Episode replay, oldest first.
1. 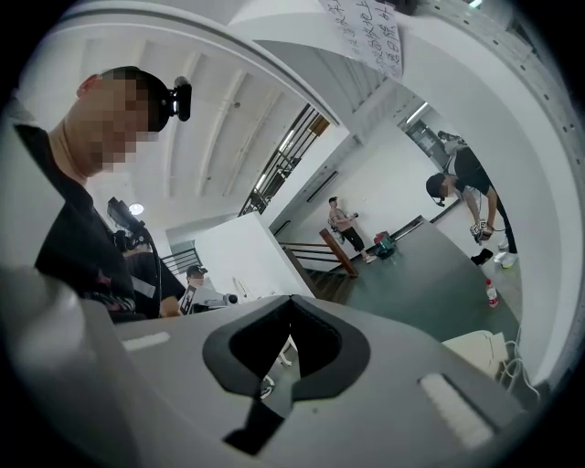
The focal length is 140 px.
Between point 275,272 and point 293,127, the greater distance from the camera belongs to point 293,127.
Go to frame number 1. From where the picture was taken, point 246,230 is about 221 centimeters away.
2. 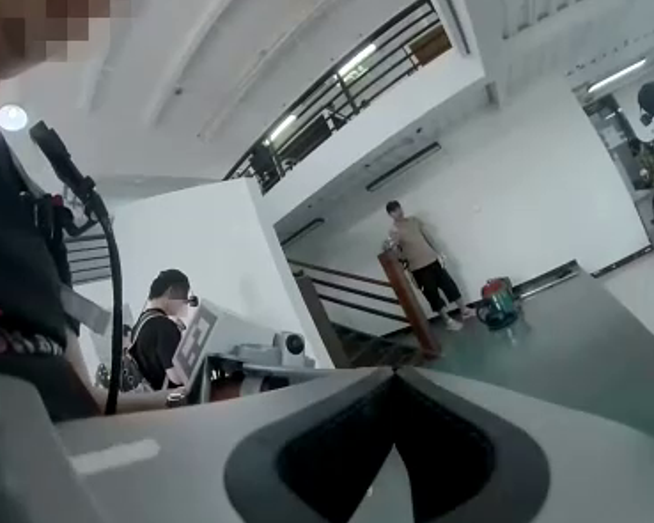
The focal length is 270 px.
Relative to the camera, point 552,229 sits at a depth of 261 centimeters.
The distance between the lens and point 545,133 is 245 centimeters.
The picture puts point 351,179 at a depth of 373 centimeters.
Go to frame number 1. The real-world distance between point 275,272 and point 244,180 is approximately 620 centimeters.
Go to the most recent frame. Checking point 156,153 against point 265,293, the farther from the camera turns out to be point 156,153.
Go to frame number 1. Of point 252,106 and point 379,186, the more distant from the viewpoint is point 252,106.
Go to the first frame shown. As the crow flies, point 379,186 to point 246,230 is 333 centimeters.
